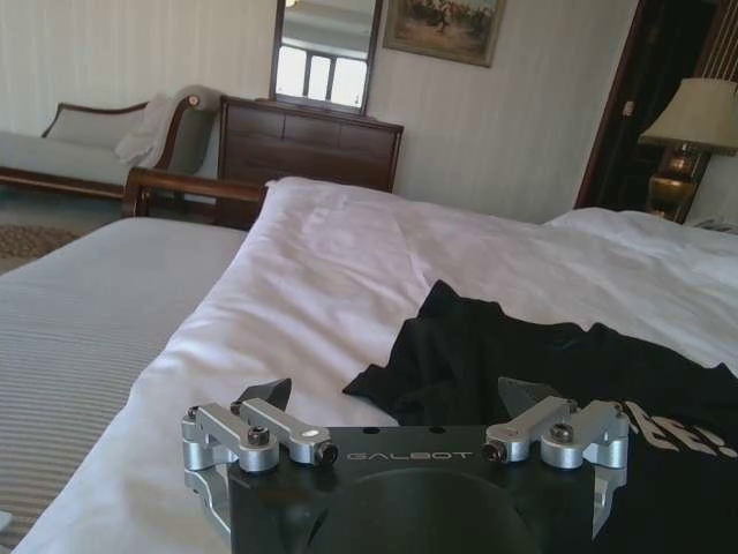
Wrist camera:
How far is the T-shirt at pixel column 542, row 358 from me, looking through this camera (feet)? 1.7ft
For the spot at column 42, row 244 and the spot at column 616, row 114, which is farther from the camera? The spot at column 616, row 114
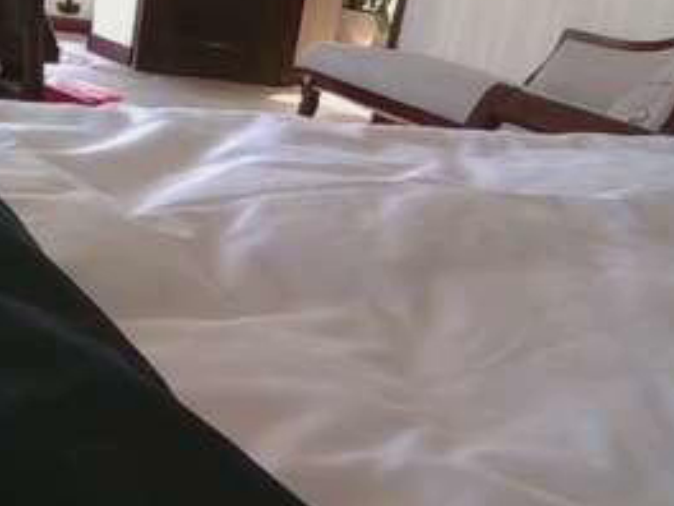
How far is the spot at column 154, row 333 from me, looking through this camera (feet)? 1.2ft
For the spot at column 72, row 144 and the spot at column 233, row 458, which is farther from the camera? The spot at column 72, row 144
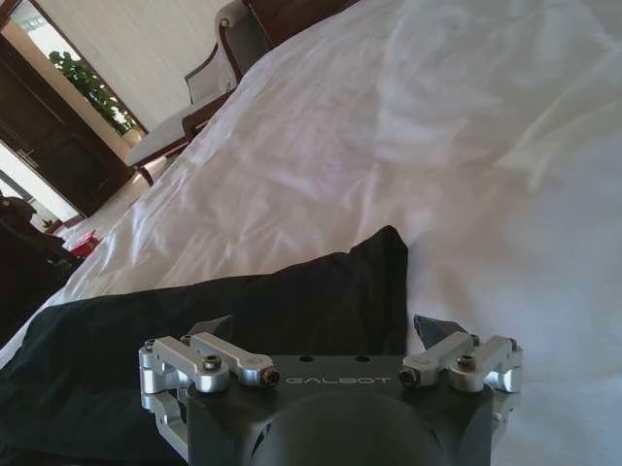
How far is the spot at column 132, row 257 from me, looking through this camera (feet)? 2.0ft
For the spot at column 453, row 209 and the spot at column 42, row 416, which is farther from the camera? The spot at column 42, row 416
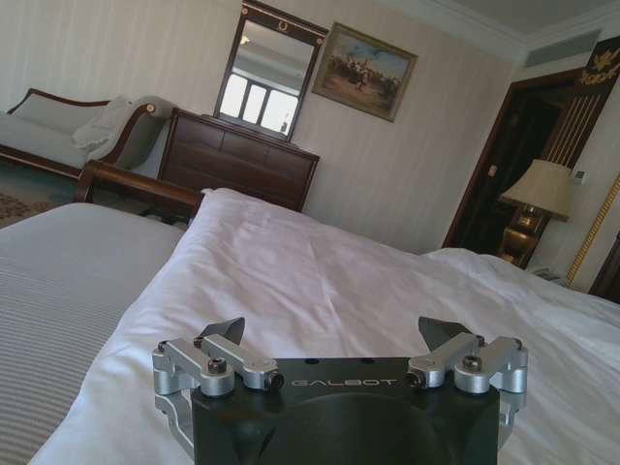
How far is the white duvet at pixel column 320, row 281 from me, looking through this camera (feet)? 2.8ft
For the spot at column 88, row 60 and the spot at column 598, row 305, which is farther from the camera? The spot at column 88, row 60
